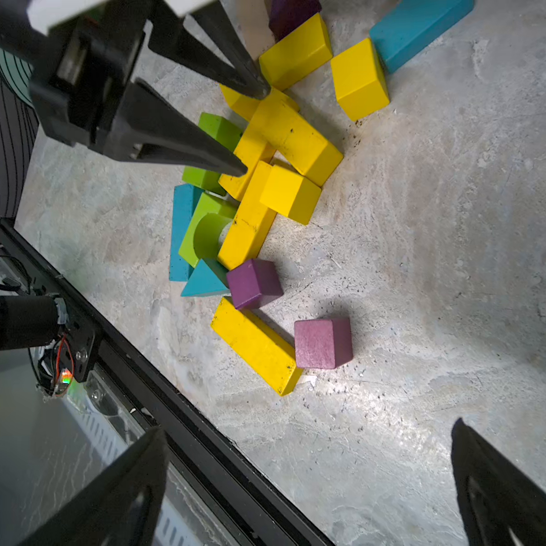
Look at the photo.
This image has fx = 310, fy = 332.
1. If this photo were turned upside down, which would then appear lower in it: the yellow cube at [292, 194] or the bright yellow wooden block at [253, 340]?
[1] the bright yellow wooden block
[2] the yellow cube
2
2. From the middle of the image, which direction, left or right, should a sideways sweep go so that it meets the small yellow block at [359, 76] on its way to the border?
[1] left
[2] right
2
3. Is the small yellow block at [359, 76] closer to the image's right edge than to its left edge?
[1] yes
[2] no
1
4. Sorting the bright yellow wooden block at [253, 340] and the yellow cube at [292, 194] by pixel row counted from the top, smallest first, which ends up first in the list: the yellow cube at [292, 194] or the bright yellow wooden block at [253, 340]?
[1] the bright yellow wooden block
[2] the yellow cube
2
